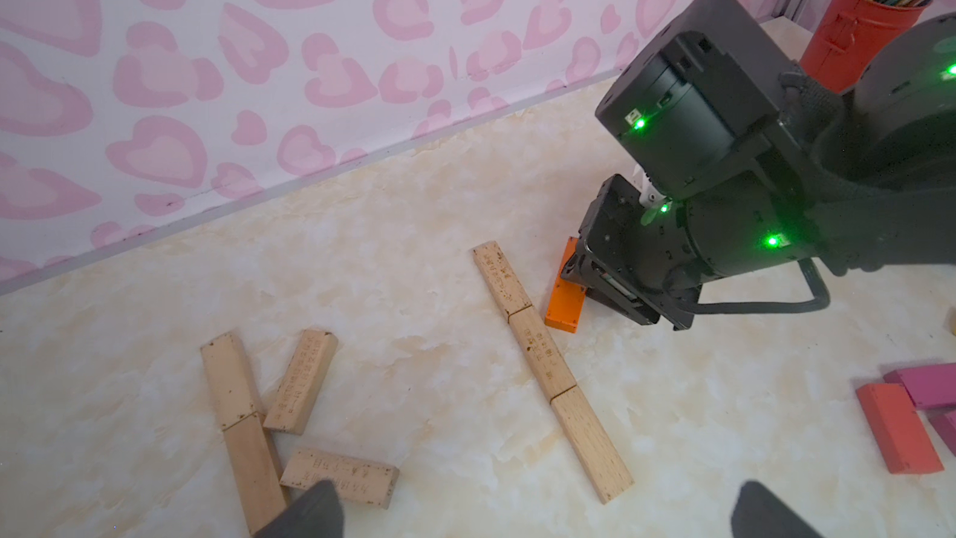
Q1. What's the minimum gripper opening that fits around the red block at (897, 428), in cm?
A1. About 3.5 cm, judging by the image.

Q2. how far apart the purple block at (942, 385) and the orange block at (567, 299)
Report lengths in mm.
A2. Close to 305 mm.

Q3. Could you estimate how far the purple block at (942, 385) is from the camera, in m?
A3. I'd say 0.323 m.

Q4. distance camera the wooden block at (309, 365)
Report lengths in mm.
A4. Roughly 324 mm.

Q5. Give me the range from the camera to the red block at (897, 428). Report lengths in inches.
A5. The depth is 12.0 in.

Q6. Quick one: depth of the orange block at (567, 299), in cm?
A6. Depth: 36.1 cm.

